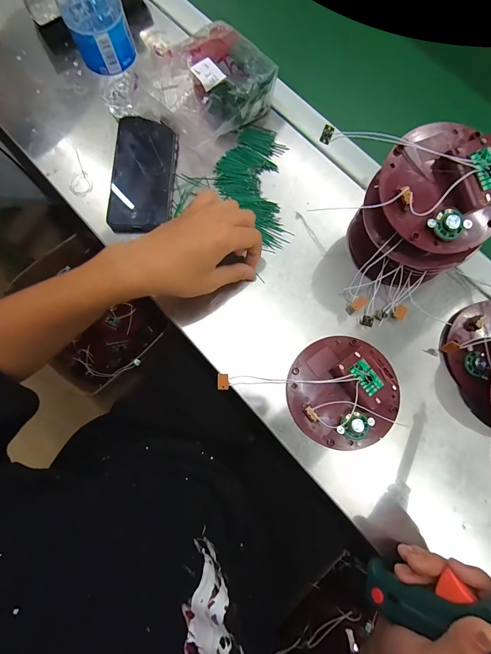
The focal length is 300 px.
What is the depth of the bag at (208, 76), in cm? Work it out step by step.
Opposite edges: (159, 116), (277, 71)
Physical size ≈ 16.2 cm
Apparent size = √((277 − 159)² + (116 − 71)²) = 126 px
Distance from the camera = focal length × physical size ÷ apparent size = 300 × 16.2 ÷ 126 = 38.6 cm
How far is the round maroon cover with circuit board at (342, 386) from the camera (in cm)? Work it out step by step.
Opposite edges: (285, 394), (400, 394)
Physical size ≈ 12.6 cm
Apparent size = 400 − 285 = 115 px
Distance from the camera = focal length × physical size ÷ apparent size = 300 × 12.6 ÷ 115 = 32.9 cm
